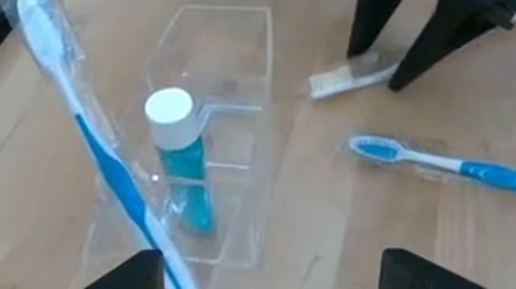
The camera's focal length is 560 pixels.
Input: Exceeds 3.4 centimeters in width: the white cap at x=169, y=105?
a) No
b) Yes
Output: a)
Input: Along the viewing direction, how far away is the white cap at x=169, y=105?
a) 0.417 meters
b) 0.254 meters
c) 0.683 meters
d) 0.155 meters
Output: b)
